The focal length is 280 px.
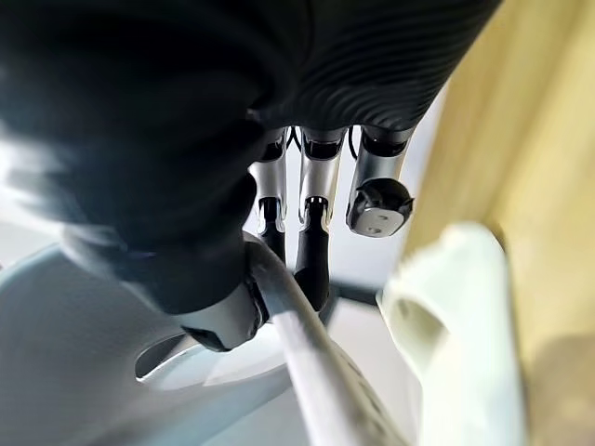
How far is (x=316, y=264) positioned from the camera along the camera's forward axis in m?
0.14

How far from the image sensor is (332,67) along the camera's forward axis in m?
0.05

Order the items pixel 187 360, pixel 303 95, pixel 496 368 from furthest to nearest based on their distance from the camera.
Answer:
1. pixel 496 368
2. pixel 187 360
3. pixel 303 95

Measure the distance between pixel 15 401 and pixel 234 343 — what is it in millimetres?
72

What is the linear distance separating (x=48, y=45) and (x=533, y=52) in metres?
0.26

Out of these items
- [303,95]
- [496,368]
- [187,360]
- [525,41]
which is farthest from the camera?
[525,41]

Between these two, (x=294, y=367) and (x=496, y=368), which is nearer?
(x=294, y=367)

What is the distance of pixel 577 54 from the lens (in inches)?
5.33

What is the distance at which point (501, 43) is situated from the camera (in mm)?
195

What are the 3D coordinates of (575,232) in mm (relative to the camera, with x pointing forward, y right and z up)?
(118, 122, 1)

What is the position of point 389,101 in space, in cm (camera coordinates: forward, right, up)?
(6.1, 2.2, 2.9)

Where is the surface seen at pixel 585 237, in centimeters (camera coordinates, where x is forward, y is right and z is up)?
(11.2, 12.0, -0.1)

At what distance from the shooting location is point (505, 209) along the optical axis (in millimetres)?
186

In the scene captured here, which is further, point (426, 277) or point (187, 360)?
point (426, 277)

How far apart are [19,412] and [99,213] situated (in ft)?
0.30

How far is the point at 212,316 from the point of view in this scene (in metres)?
0.07

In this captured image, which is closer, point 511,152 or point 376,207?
point 376,207

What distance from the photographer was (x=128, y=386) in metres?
0.10

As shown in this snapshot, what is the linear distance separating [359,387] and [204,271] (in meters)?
0.05

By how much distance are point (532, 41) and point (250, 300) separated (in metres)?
0.25

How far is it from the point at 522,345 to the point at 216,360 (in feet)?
0.50

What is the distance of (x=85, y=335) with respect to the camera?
85mm

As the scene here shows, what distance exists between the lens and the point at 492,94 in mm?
212
